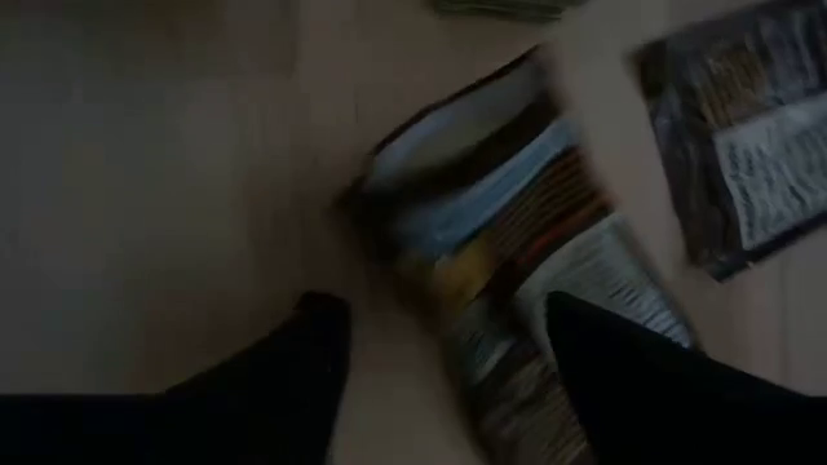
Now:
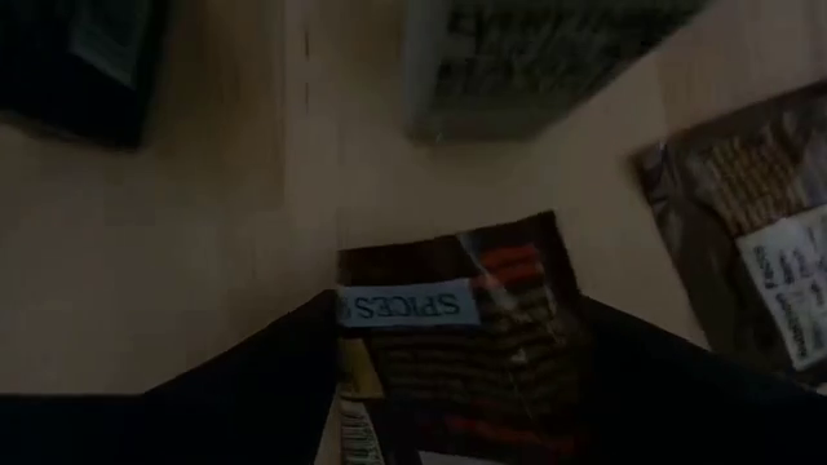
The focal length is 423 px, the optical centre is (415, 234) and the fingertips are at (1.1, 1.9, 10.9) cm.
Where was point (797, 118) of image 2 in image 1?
[774, 25]
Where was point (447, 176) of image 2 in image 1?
[467, 54]
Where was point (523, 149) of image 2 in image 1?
[542, 32]
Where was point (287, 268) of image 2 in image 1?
[307, 143]
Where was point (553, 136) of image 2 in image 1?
[570, 21]
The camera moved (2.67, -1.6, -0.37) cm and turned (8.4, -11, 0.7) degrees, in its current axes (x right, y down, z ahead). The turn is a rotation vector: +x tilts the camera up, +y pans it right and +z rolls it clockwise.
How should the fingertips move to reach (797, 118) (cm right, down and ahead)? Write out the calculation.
Same point in image 1: (774, 25)
Lens distortion: small
Without the rotation = (774, 25) rotated by (-8.4, 11, -0.7) degrees = (906, 58)
Parallax in x = 906 - 797 = 109 px
Pixels from centre = 906 - 415 = 491 px
Depth = (focal length * move right - pixels from centre * move ahead) / parallax = (423 * 2.67 - 491 * (-0.37)) / 109 = (1129.41 - (-181.67)) / 109 = 1311.08 / 109 = 12.0 cm
Right of the camera: about 11.0 cm
Down from the camera: about -3.3 cm
From the fingertips = (right, down, depth) - fingertips = (11.0, -3.3, 12.0) - (1.1, 1.9, 10.9) = (9.9, -5.2, 1.1) cm
Between the fingers? no
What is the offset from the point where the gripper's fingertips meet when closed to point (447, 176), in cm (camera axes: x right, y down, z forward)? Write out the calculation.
Same point in image 1: (467, 54)
Lens distortion: small
Without the rotation = (467, 54) rotated by (-8.4, 11, -0.7) degrees = (546, 117)
Parallax in x = 546 - 447 = 99 px
Pixels from centre = 546 - 415 = 131 px
Depth = (focal length * move right - pixels from centre * move ahead) / parallax = (423 * 2.67 - 131 * (-0.37)) / 99 = (1129.41 - (-48.47)) / 99 = 1177.88 / 99 = 11.9 cm
Right of the camera = (x - centre x) * depth / focal length = (447 - 415) * 11.9 / 423 = 0.9 cm
Down from the camera = (y - centre y) * depth / focal length = (176 - 234) * 11.9 / 423 = -1.6 cm
From the fingertips = (right, down, depth) - fingertips = (0.9, -1.6, 11.9) - (1.1, 1.9, 10.9) = (-0.2, -3.5, 1.0) cm
Between the fingers? no
